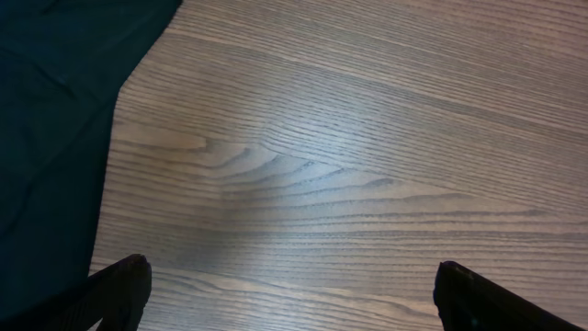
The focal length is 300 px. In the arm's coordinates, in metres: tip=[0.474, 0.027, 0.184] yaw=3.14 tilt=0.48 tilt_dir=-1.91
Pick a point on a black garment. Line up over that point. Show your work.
Black garment: at (76, 42)
Going straight down, the gripper lands at: (260, 200)
Offset right in the image: about -0.154 m
Offset up in the image: about 0.134 m
Image right, in the arm's axes = (cos(yaw), sin(yaw)) = (cos(3.14), sin(3.14)) = (-1.000, 0.002)
Image up, in the arm's axes = (-sin(yaw), cos(yaw)) = (-0.002, -1.000)
Move = offset right * image right + offset up * image up = -0.154 * (-1.000, 0.002) + 0.134 * (-0.002, -1.000) = (0.154, -0.134) m
Goal = tip + move = (0.474, 0.027) + (0.154, -0.134) = (0.628, -0.107) m
Length of the move = sqrt(0.154^2 + (-0.134)^2) = 0.204 m
Lined up to begin with (within 0.02 m)? 0.204 >= 0.02, so no
